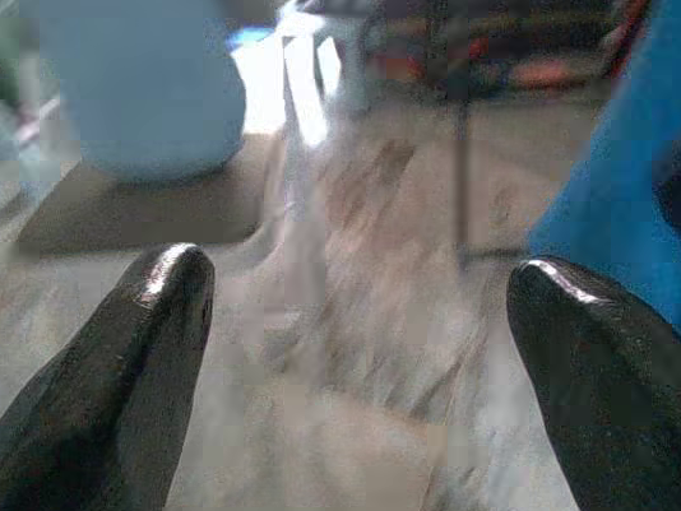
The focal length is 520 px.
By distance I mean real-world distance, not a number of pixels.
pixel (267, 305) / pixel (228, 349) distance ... 12.3 cm
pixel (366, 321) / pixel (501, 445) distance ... 32.3 cm
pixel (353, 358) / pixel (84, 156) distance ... 56.1 cm
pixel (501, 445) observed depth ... 82.1 cm
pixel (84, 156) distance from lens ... 74.9 cm
